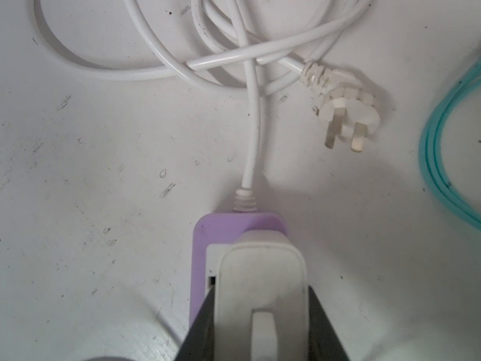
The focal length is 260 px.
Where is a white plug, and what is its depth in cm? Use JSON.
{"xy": [349, 109], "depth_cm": 16.0}
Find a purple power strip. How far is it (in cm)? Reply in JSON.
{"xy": [222, 227], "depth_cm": 14.6}
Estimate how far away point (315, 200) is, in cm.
16.1
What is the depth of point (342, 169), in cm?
16.4
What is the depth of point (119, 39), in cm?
19.2
